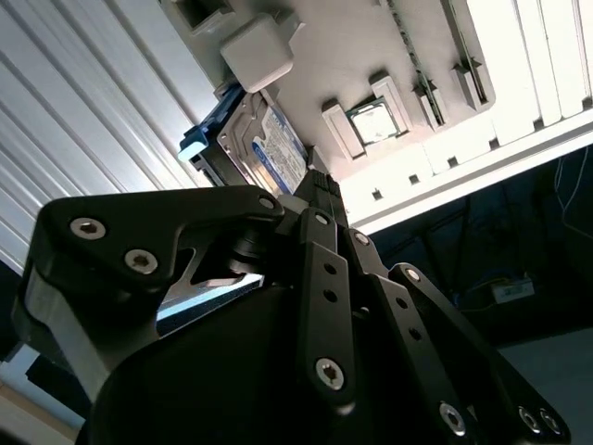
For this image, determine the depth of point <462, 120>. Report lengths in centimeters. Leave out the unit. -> 33.1
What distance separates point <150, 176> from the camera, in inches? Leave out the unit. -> 15.3
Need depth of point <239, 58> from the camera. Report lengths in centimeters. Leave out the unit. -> 18.2
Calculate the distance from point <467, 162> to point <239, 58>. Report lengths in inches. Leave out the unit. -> 10.5
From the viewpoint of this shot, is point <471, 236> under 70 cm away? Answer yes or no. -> No
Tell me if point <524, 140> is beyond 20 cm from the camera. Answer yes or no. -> Yes
